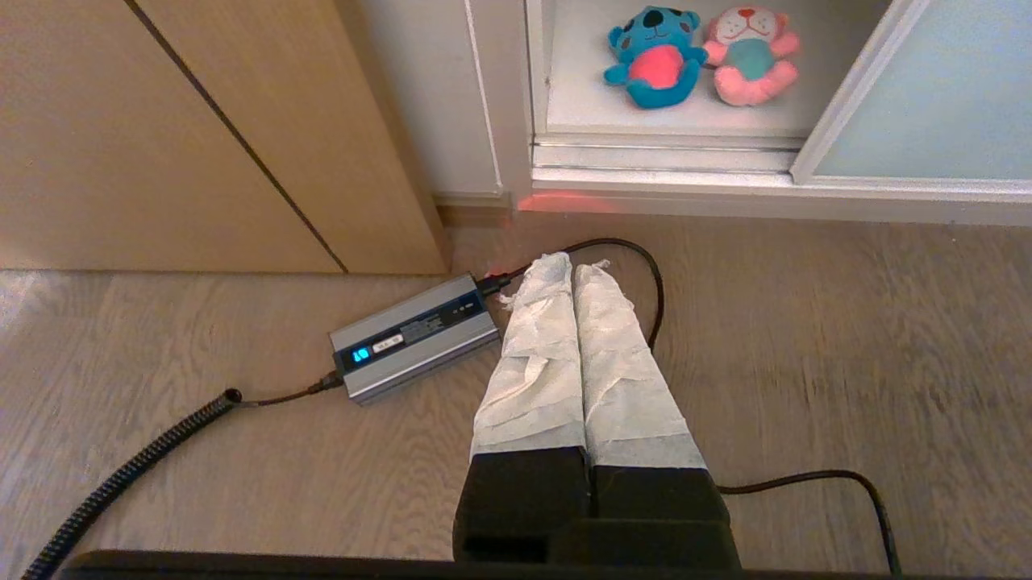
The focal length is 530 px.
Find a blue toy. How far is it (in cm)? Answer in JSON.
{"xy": [657, 55], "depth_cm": 79.3}
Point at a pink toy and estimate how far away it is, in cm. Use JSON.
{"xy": [752, 53], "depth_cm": 79.0}
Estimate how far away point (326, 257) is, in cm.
78.4
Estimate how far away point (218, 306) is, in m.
0.86
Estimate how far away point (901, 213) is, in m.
0.81
